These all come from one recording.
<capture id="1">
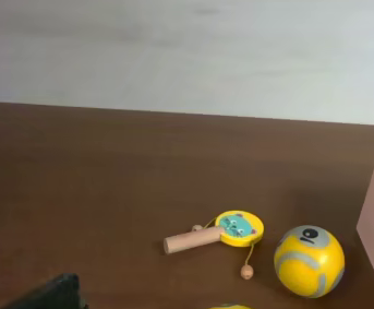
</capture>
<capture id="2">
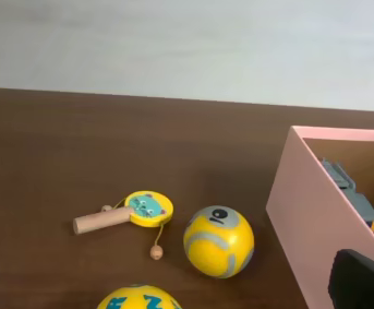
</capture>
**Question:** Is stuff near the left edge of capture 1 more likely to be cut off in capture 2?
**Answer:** yes

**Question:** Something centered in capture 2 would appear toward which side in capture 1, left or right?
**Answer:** right

